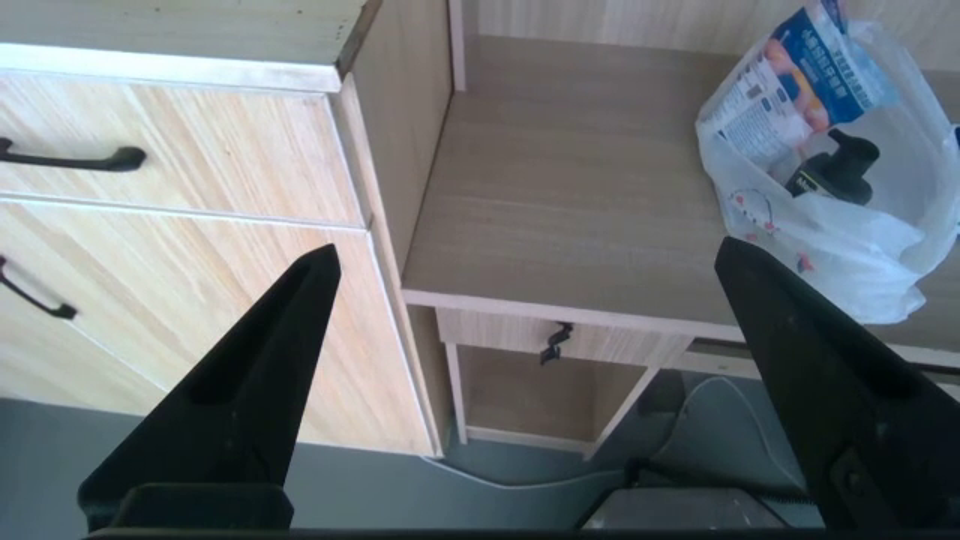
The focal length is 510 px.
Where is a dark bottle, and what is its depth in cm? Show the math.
Pixel: (828, 174)
Endpoints: (828, 195), (840, 131)
Apparent size = sqrt((840 - 828)**2 + (195 - 131)**2) = 65 px
Physical size ~ 5.8 cm
Distance = focal length * physical size / apparent size = 510 * 5.8 / 65 = 45.5 cm
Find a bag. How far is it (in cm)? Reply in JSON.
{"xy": [851, 210], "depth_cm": 43.6}
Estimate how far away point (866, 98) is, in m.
0.474
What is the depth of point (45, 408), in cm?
119.1
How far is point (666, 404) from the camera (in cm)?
117.8
